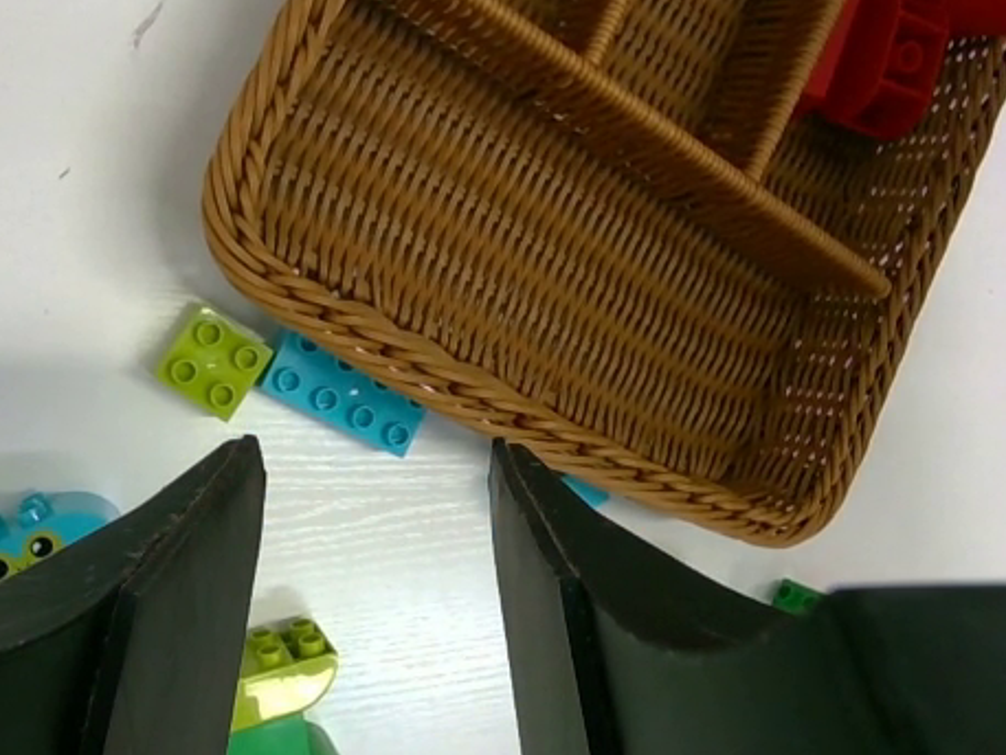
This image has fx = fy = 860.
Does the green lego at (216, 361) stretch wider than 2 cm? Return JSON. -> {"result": true}
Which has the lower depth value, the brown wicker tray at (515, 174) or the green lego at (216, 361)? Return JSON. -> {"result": "green lego"}
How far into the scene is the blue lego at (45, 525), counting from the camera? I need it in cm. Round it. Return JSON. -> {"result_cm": 28}
